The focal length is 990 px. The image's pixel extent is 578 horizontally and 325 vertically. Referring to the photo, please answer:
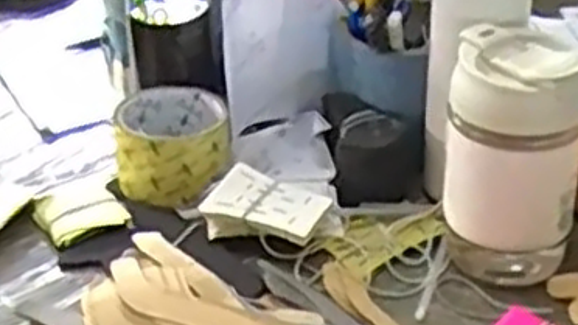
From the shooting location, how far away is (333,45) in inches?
30.34

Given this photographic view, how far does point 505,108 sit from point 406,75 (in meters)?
0.132

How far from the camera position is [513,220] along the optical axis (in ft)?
2.066

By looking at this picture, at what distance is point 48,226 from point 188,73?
172mm

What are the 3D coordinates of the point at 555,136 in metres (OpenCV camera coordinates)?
(0.159, -0.016, 0.601)

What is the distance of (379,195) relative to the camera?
72.3 cm

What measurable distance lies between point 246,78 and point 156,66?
79mm

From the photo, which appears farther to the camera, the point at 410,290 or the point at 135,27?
the point at 135,27

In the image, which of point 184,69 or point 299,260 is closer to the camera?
point 299,260

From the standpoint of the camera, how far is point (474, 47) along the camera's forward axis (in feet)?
2.015

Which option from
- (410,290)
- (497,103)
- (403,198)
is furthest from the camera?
(403,198)

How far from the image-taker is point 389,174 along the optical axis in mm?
717

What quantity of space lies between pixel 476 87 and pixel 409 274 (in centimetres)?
13.9

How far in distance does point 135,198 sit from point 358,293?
0.636 feet

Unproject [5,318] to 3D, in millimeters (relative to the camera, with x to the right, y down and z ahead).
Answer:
(-185, 102, 637)

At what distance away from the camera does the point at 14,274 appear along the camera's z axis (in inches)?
26.69

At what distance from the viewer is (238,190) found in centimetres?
69.7

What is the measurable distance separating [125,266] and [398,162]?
8.41 inches

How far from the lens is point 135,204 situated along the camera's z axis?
744 millimetres

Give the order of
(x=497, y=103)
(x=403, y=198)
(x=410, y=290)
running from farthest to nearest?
1. (x=403, y=198)
2. (x=410, y=290)
3. (x=497, y=103)

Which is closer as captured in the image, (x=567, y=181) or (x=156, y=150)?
(x=567, y=181)

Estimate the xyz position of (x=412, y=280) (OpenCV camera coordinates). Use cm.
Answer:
(8.2, 7.8, 66.4)

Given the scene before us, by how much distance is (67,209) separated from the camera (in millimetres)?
733
